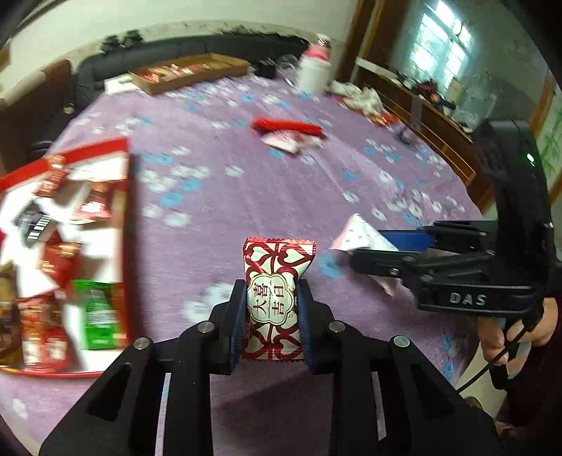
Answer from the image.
[INFO] sensor-to-worktop near (246, 196) distance: 220 millimeters
[INFO] far object the surface at (434, 231) vs the long red packet near (288, 126): The long red packet near (288, 126)
[INFO] the red-and-white candy packet near (276, 302) camera depth: 107 millimeters
[INFO] depth of the white jar near (313, 74): 446 millimeters
[INFO] est. distance the white jar near (313, 74) to the long red packet near (288, 126): 308 millimeters
